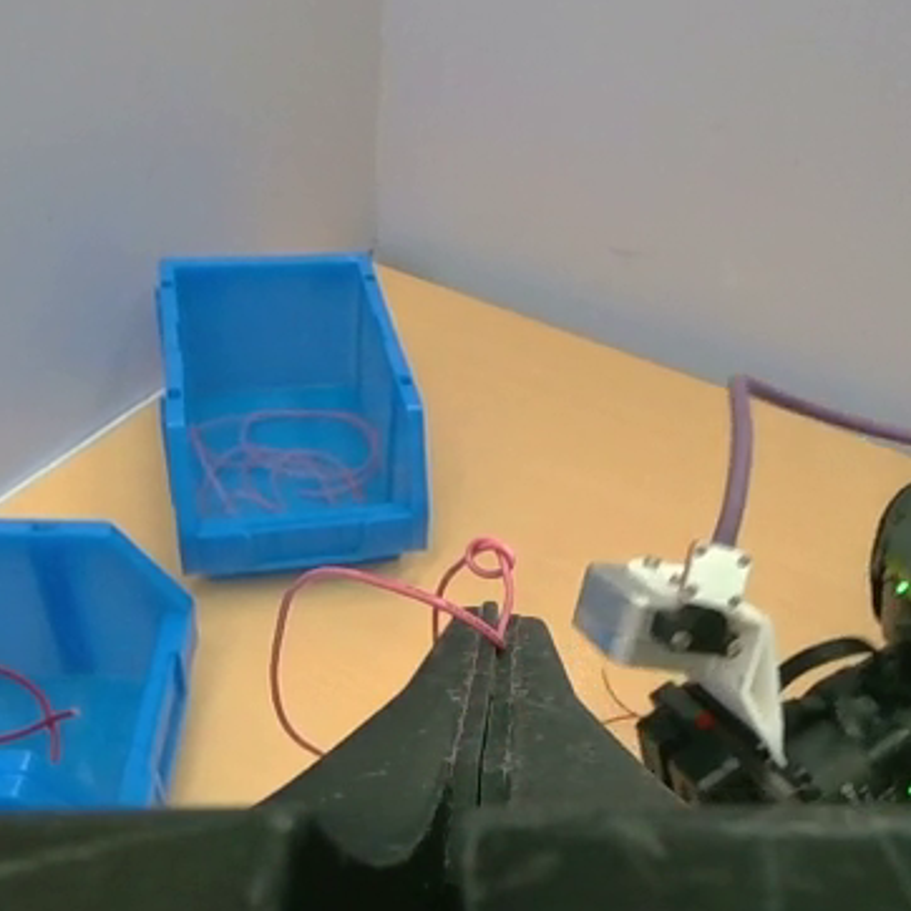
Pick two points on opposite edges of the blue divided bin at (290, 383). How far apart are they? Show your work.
Real size ~ 15.1 cm
Edges: (162, 420), (418, 402)
Apparent size = sqrt((418 - 162)**2 + (420 - 402)**2) = 257 px
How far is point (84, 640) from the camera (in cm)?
54.0
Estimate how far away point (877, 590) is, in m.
0.32
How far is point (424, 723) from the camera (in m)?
0.10
